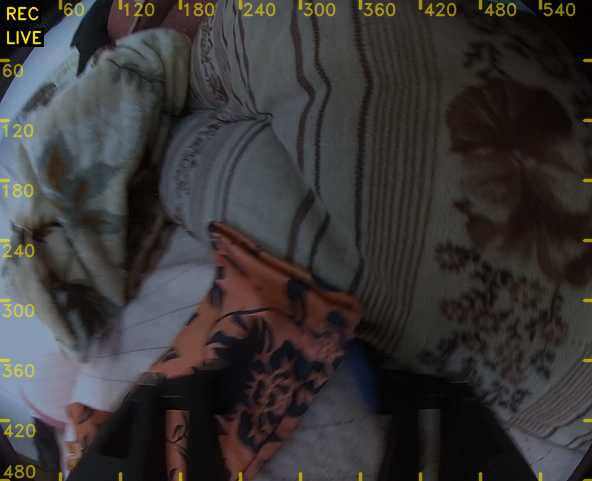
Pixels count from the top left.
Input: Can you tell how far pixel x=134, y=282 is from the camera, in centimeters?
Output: Roughly 23.9 cm from the viewpoint.
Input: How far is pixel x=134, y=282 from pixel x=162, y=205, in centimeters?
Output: ~10.8 cm
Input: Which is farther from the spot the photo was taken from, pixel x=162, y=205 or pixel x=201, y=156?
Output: Pixel x=162, y=205 is more distant.
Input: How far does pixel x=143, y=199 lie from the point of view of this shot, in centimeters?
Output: That's 25.2 cm.
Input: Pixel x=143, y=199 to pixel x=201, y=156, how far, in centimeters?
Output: Roughly 14.4 cm.
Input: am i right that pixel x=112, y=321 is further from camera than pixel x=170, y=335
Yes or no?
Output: Yes.
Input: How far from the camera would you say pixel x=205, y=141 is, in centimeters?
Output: 18.2 cm.
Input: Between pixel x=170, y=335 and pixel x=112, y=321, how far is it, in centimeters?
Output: About 17.6 cm apart.
